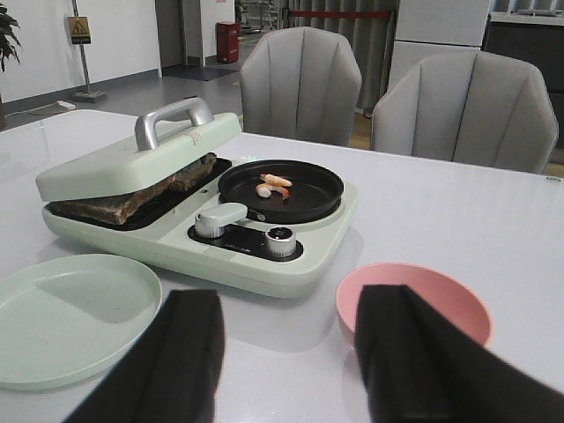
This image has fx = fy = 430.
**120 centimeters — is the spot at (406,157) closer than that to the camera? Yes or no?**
yes

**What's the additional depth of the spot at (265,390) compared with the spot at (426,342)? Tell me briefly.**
About 28 centimeters further away.

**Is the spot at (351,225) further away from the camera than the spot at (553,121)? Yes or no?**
no

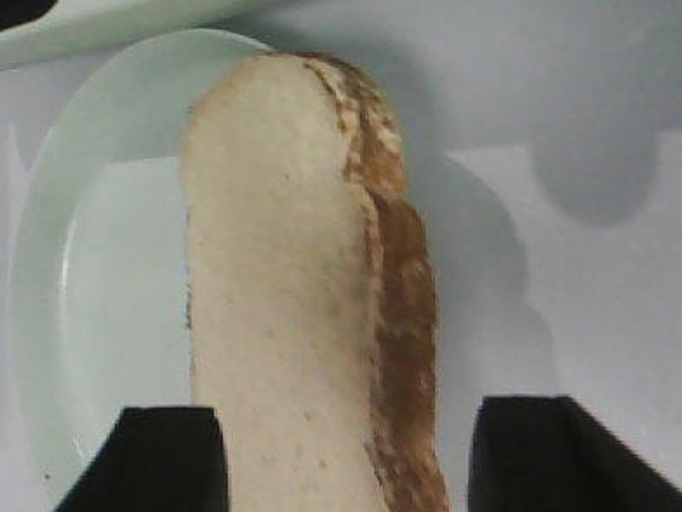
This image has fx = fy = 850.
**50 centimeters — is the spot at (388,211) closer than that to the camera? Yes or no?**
yes

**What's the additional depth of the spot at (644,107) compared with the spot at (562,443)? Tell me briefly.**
About 10 centimeters further away.

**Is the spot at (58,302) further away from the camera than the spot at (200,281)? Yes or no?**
yes

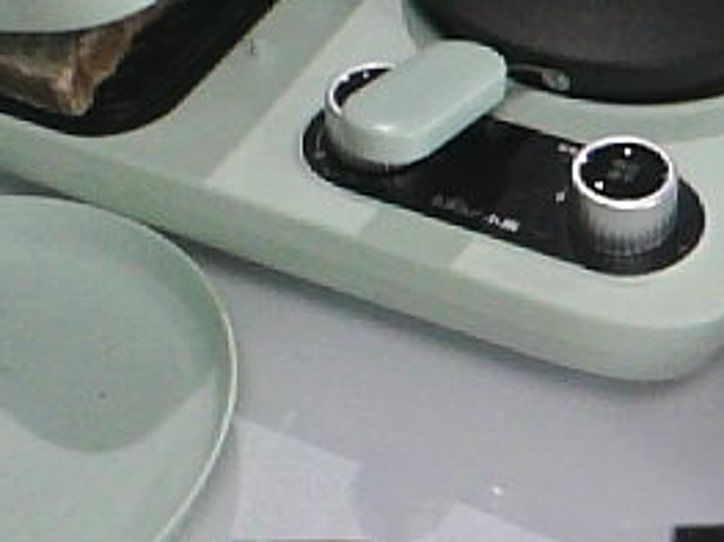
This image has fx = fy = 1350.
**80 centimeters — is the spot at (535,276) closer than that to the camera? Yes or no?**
yes

